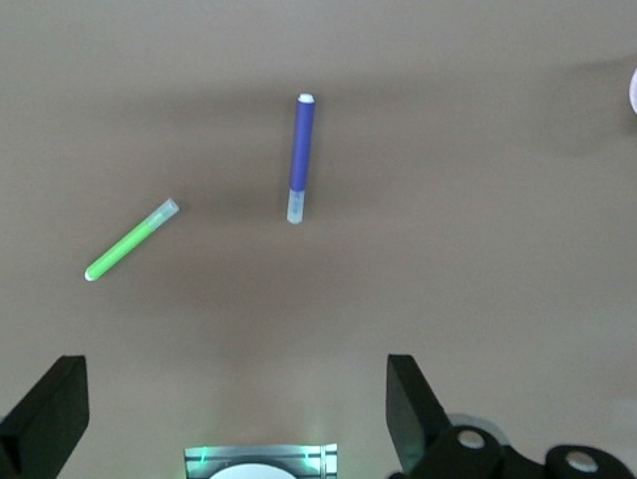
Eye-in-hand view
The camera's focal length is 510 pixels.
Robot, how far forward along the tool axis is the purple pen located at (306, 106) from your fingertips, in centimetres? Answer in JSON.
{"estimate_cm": 32.3}
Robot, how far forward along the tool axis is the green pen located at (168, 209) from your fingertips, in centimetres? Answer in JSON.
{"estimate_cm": 35.8}
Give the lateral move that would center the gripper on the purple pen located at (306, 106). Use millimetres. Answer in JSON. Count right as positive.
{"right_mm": 43}
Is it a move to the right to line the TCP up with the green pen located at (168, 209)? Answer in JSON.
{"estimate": false}
